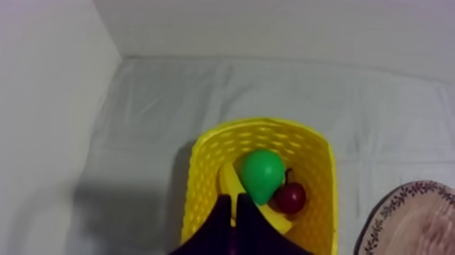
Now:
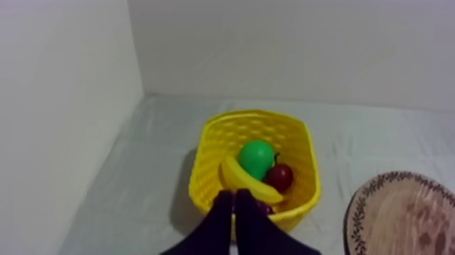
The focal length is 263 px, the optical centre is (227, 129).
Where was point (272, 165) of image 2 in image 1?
[282, 182]
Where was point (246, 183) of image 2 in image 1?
hidden
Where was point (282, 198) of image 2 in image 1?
[291, 225]
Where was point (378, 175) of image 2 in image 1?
[401, 188]
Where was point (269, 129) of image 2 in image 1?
[280, 136]
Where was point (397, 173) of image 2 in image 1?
[422, 185]
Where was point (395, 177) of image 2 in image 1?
[419, 190]
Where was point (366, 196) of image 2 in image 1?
[384, 217]
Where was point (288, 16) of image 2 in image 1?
out of view
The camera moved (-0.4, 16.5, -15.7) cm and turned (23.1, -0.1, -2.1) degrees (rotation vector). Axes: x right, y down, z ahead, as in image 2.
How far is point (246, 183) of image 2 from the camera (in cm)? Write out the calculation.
Match in image 1: hidden, so can't triangulate
Estimated depth ≈ 44.0 cm
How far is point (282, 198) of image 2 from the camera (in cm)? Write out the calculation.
Match in image 1: (291, 225)
Lens distortion: too large to triangulate
Estimated depth ≈ 44.9 cm
